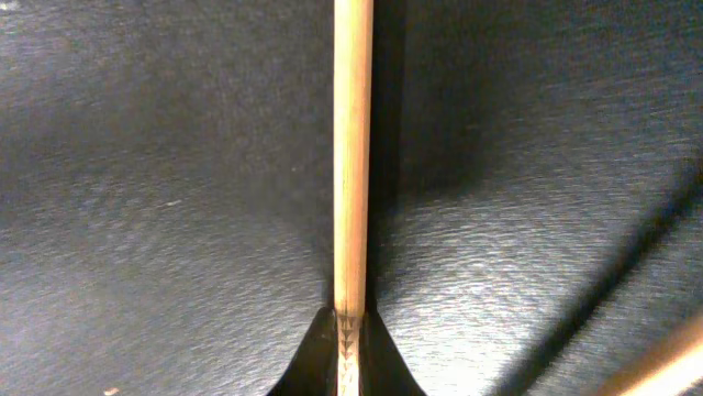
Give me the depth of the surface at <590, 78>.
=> The depth is 71 millimetres.
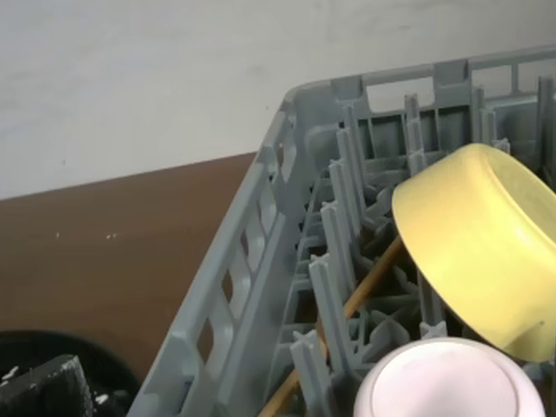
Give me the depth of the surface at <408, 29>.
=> The depth is 558 millimetres.
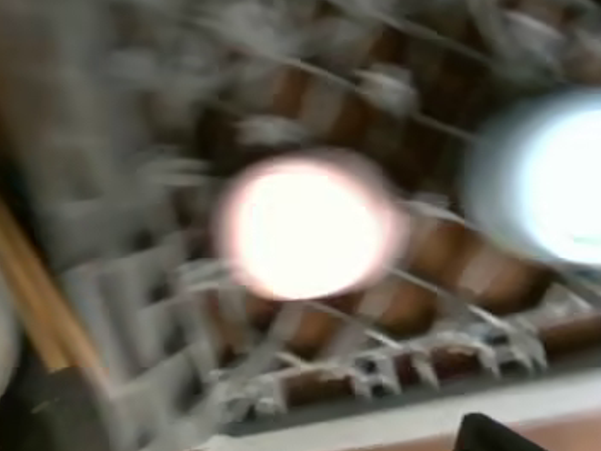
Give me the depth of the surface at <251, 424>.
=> The depth is 330 millimetres.
